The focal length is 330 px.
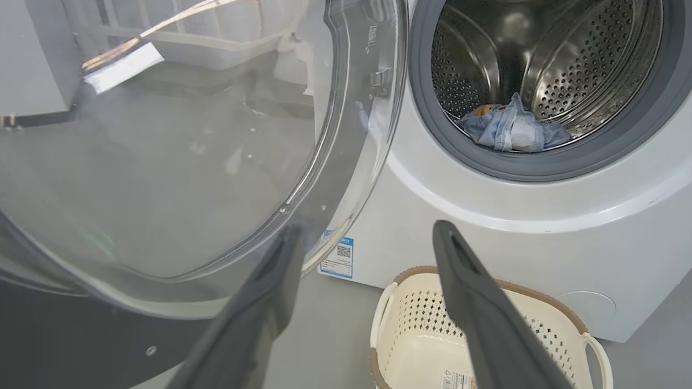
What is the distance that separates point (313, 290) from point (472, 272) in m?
0.597

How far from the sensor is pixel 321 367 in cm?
52.7

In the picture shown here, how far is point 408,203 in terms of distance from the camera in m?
0.488

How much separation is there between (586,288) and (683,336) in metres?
0.282

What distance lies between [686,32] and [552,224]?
271 mm

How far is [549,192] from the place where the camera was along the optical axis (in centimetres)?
42.8

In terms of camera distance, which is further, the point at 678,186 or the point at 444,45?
the point at 444,45

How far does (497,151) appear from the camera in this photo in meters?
0.464

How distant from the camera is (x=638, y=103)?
0.351 meters

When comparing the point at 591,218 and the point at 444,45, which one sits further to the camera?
the point at 444,45

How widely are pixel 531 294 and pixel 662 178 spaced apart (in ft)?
0.755

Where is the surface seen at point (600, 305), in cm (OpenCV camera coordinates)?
(39.9, 17.7, 48.4)

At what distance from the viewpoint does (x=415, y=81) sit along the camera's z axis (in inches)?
15.41

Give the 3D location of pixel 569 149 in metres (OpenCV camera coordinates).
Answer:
(0.306, -0.061, 0.419)

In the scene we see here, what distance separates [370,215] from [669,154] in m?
0.399

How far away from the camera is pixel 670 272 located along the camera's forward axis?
41.4 cm

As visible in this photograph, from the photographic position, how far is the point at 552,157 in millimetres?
420

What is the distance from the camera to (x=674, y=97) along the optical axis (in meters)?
0.313

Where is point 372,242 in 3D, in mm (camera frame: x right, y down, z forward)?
(46, 81, 561)

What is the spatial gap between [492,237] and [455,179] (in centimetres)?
10.6

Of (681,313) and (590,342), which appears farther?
(681,313)
